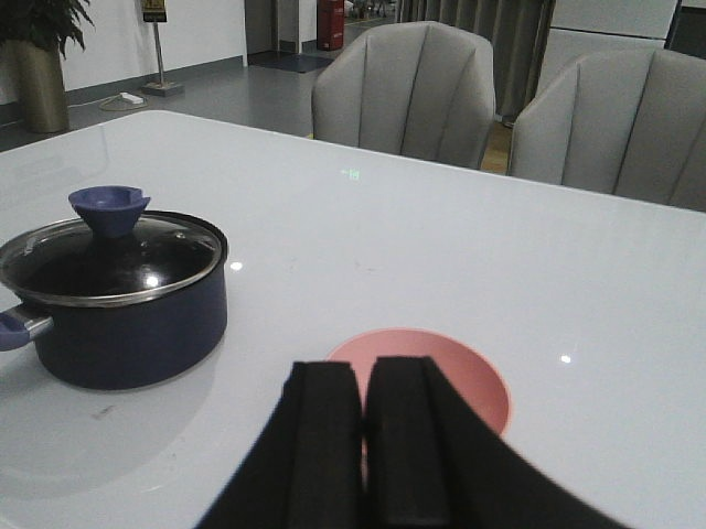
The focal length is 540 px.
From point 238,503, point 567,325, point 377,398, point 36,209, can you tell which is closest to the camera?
point 238,503

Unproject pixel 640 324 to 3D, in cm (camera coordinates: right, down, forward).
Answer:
(29.4, 7.4, 55.5)

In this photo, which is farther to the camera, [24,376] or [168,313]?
[24,376]

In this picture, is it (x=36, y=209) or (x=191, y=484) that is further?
(x=36, y=209)

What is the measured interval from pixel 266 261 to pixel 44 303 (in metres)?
0.272

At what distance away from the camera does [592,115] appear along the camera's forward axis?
3.882ft

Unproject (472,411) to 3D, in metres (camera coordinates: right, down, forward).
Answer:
(0.021, 0.027, 0.092)

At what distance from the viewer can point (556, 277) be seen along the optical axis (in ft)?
2.071

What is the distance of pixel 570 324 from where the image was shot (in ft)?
1.806

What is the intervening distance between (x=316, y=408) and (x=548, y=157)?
1215 mm

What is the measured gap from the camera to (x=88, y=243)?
0.452 meters

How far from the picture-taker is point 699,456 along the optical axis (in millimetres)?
410

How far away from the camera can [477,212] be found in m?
0.778

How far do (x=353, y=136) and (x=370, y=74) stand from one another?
0.158 m

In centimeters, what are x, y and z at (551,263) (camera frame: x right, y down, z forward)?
(24.2, 1.5, 65.6)

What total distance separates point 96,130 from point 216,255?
0.694m

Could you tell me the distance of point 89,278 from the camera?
41.2 centimetres

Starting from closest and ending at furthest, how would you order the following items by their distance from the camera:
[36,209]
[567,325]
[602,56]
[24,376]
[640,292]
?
1. [24,376]
2. [567,325]
3. [640,292]
4. [36,209]
5. [602,56]

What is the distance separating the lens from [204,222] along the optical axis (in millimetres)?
528

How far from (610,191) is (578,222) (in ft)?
1.762

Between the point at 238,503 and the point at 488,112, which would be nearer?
the point at 238,503

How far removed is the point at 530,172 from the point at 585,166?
0.413 feet

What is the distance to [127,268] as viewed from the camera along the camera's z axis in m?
0.423
